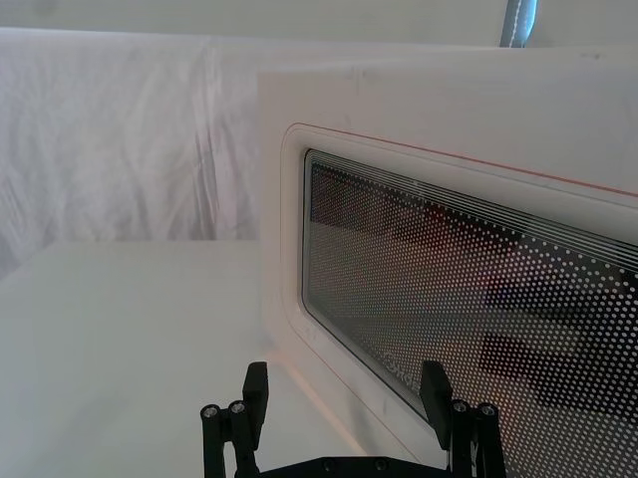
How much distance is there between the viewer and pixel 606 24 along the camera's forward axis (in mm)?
868

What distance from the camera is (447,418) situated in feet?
0.49

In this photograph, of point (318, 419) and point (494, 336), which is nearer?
point (494, 336)

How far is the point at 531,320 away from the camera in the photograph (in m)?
0.16

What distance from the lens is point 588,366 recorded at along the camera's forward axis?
0.14 m

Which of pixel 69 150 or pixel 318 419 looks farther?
pixel 69 150

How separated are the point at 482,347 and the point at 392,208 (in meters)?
0.08

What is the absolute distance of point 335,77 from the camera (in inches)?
8.50

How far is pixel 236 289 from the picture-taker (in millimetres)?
480

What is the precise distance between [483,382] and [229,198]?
0.55 m

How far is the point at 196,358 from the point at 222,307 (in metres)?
0.09

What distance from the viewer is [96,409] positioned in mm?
301

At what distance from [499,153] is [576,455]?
0.394 ft

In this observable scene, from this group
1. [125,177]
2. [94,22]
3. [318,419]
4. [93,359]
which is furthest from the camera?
[94,22]

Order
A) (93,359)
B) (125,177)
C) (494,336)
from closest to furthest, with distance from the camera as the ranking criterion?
(494,336) → (93,359) → (125,177)

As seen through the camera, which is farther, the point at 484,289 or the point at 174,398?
the point at 174,398

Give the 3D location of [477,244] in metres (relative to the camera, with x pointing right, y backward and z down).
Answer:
(0.067, -0.171, 0.002)

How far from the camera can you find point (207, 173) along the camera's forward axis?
2.127 ft

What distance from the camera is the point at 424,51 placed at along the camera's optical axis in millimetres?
625

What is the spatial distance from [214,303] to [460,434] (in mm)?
354

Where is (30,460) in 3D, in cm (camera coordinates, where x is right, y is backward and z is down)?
(-19.3, -26.0, 14.7)

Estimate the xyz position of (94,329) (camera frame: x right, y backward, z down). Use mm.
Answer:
(-230, -396, 90)

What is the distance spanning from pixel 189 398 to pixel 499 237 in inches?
10.59
